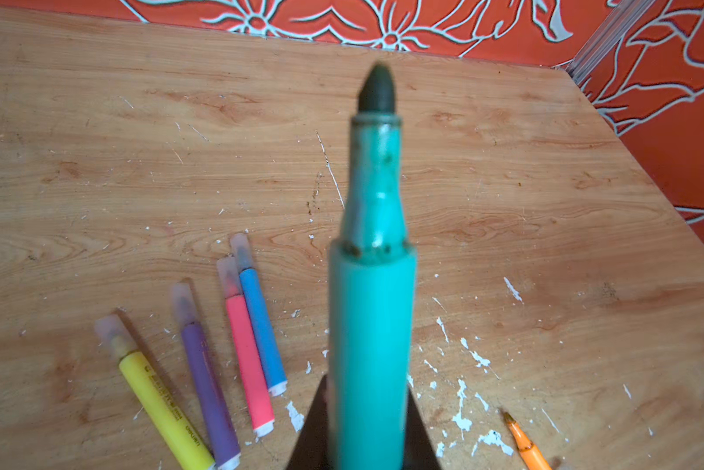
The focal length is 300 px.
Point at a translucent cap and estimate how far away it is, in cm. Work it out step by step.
Location: (227, 266)
Endpoints: (224, 258), (234, 295)
Span in pixels = √((234 − 224)² + (295 − 258)²) = 38 px
Physical span ≈ 3.3 cm
Depth = focal length × physical span ÷ span in pixels = 300 × 3.3 ÷ 38 = 26.1 cm
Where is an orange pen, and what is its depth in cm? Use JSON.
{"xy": [535, 460], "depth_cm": 24.2}
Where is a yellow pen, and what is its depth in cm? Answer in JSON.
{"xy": [175, 427], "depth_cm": 20.1}
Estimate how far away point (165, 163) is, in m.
0.31
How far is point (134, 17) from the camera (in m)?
0.43
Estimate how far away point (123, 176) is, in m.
0.29
